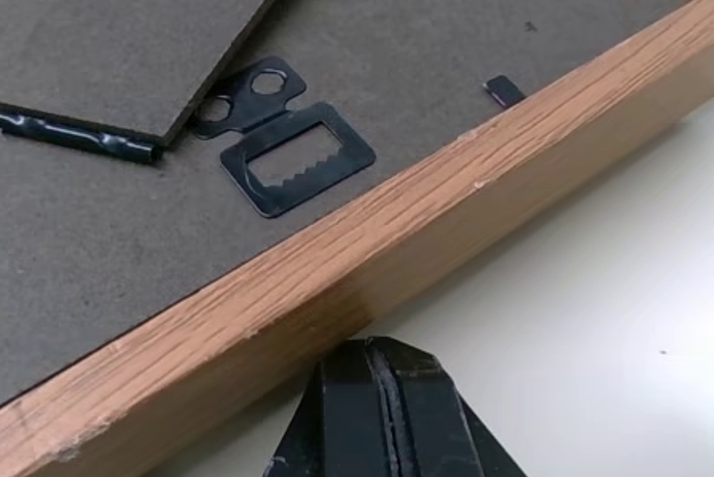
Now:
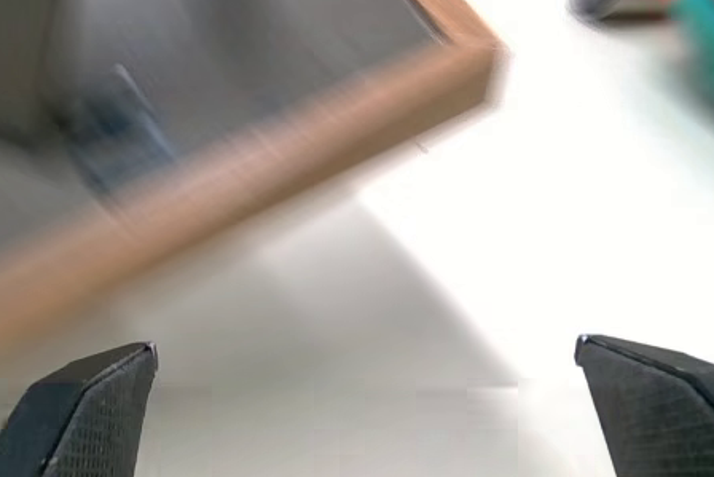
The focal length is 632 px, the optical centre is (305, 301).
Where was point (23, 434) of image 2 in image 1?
on the gripper
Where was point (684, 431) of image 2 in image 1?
on the gripper
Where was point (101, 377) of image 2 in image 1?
on the gripper
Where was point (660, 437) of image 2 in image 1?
on the gripper
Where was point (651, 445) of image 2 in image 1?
on the gripper
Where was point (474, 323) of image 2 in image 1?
out of view
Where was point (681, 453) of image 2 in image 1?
on the gripper
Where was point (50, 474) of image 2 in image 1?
on the gripper
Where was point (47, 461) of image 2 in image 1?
on the gripper
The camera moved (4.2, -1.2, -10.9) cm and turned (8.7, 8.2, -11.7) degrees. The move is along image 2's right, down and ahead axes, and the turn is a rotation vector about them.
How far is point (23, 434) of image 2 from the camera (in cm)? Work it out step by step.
Same point in image 1: it moves with the camera, so can't triangulate
Depth ~ 6.8 cm
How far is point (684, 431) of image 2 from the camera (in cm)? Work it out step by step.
Same point in image 1: it moves with the camera, so can't triangulate
Depth ~ 7.5 cm
